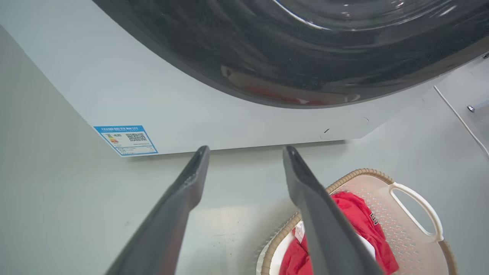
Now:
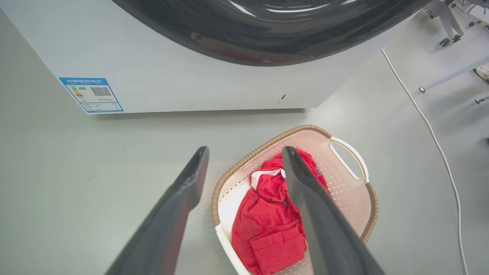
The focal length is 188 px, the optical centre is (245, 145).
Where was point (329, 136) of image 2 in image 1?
[390, 182]
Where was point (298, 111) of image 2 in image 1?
[338, 143]
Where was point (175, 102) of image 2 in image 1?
[210, 142]
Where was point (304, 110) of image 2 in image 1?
[345, 141]
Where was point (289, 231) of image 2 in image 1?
out of view
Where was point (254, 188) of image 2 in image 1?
[299, 240]
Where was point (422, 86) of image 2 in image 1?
[471, 105]
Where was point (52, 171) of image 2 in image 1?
[85, 218]
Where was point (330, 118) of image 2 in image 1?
[373, 148]
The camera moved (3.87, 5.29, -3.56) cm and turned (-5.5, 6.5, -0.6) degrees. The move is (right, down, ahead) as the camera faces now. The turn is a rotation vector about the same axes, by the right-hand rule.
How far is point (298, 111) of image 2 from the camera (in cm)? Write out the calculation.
In image 1: (338, 143)
Lens distortion: small
Corrected for the turn = (338, 143) rotated by (5.5, -6.5, 0.6) degrees = (313, 126)
Disparity in x = 313 − 298 = 15 px
Pixels from centre = 313 − 245 = 68 px
Depth = (focal length × move right − pixels from centre × move ahead) / disparity = (188 × 3.87 − 68 × (-3.56)) / 15 = (727.56 − (-242.08)) / 15 = 969.64 / 15 = 64.6 cm
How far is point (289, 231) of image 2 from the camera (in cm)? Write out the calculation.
In image 1: out of view, so can't triangulate
Depth ≈ 35.2 cm
